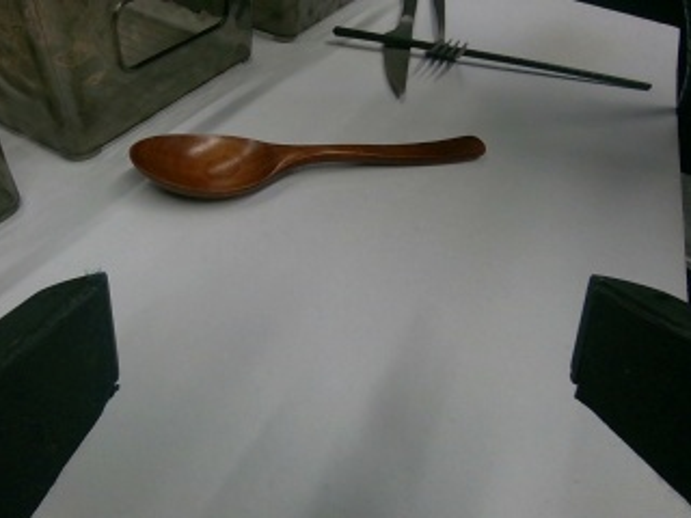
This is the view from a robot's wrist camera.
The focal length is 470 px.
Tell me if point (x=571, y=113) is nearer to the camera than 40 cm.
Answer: Yep
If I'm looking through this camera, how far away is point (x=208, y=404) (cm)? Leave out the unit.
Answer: 14.7
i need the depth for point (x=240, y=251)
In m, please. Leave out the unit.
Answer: 0.192
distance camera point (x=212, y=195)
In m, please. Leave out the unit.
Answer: 0.204
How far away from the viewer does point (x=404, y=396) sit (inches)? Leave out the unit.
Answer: 6.4
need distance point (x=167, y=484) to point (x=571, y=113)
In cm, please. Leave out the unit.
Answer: 32.2
